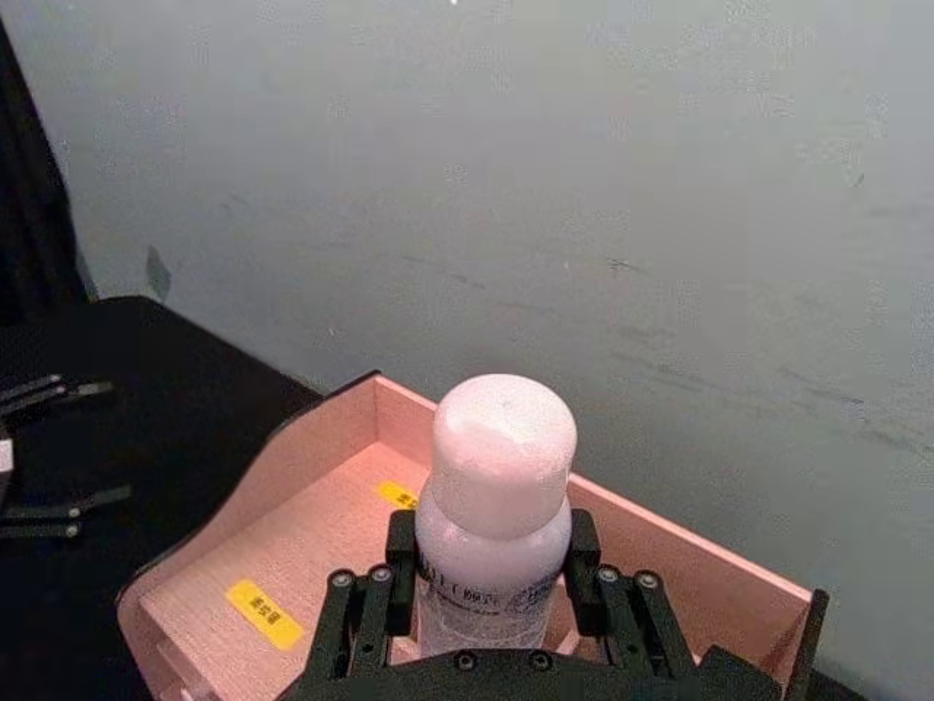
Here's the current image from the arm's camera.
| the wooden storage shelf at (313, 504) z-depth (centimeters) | 35.4 |
